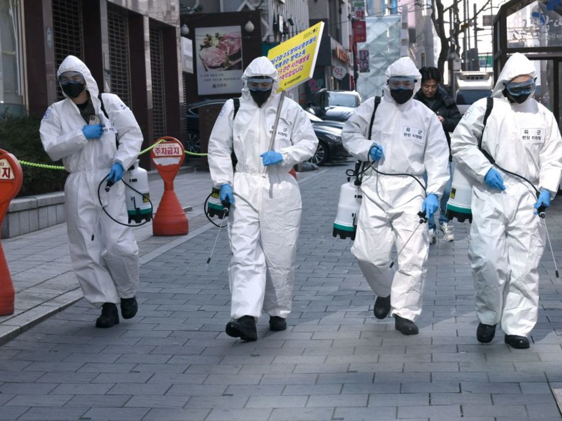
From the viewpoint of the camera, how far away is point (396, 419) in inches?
194

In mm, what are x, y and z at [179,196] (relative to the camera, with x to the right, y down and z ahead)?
(-1679, -229, 17780)

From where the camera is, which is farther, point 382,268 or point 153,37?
point 153,37

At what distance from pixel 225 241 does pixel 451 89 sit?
3652 cm

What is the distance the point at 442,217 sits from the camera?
38.4 ft

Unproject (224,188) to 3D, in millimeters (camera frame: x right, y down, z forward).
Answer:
(-359, -139, 6820)

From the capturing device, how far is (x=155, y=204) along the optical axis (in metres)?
16.0

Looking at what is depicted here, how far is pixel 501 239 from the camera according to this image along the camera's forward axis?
6.45 m

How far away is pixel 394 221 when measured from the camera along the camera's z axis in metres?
6.97

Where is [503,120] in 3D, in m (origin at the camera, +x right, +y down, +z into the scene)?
(1.34, -0.54, 6.50)

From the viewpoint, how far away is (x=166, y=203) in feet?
40.6

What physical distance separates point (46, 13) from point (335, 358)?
37.2 ft

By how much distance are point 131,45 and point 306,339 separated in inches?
635

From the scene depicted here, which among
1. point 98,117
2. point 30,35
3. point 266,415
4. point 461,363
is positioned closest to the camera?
point 266,415

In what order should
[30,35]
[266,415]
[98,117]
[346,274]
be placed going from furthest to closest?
[30,35], [346,274], [98,117], [266,415]

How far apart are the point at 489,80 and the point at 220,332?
34643 millimetres

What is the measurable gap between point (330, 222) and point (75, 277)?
533 cm

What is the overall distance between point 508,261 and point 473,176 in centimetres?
55

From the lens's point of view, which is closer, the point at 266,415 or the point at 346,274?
the point at 266,415

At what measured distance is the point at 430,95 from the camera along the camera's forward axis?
10.4 meters

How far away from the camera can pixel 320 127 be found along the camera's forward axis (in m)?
26.8

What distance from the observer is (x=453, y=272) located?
9.56 meters

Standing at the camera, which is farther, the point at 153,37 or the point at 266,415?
the point at 153,37
